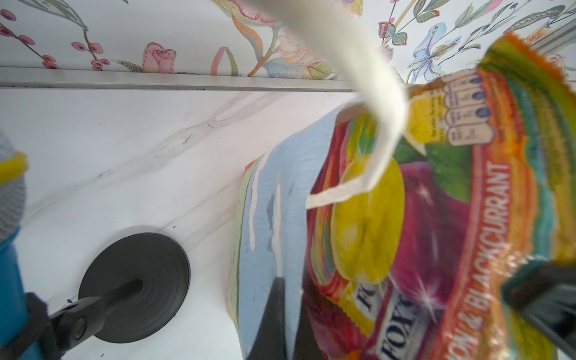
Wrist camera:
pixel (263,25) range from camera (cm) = 32
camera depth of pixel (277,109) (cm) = 39
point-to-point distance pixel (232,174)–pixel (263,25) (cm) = 23
